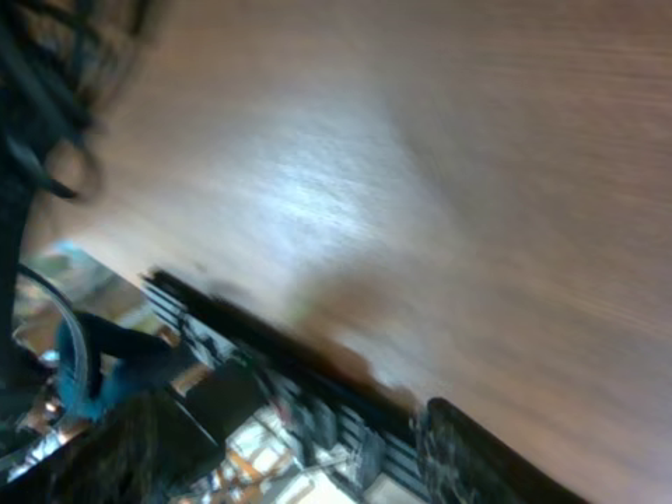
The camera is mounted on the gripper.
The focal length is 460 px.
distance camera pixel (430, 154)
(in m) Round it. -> approximately 0.23 metres
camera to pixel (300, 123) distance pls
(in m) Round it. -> approximately 0.28 metres
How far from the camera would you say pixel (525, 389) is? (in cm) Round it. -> approximately 27 centimetres
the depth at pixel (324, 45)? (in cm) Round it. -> approximately 24 centimetres
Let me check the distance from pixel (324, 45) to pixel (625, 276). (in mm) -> approximately 180 millimetres
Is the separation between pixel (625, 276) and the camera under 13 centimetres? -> no
